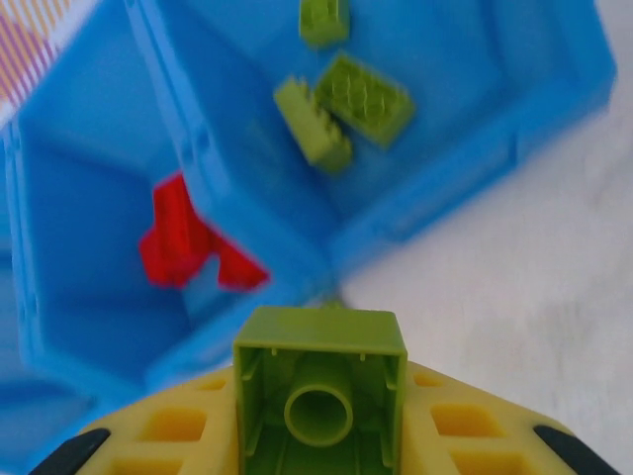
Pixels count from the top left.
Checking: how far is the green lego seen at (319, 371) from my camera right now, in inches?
Somewhere near 2.8 in.

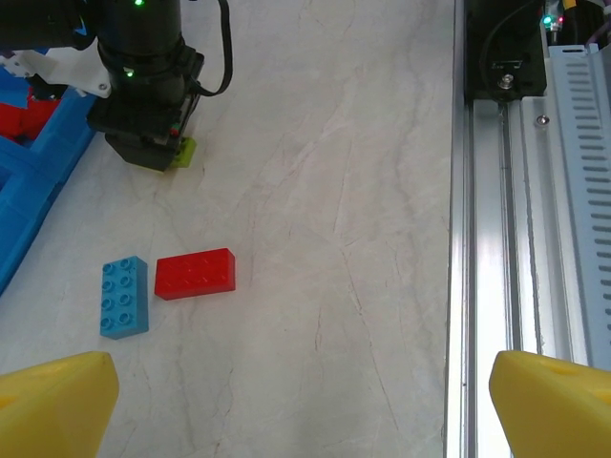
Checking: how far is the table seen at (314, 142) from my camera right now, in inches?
Somewhere near 14.6 in.

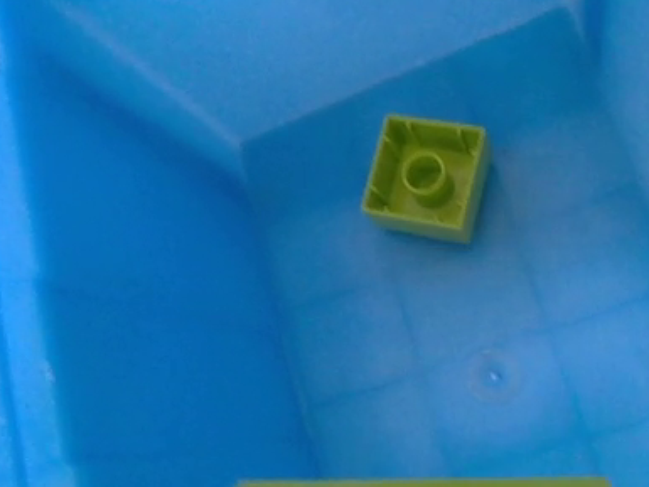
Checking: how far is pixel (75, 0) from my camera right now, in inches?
Somewhere near 6.7 in.

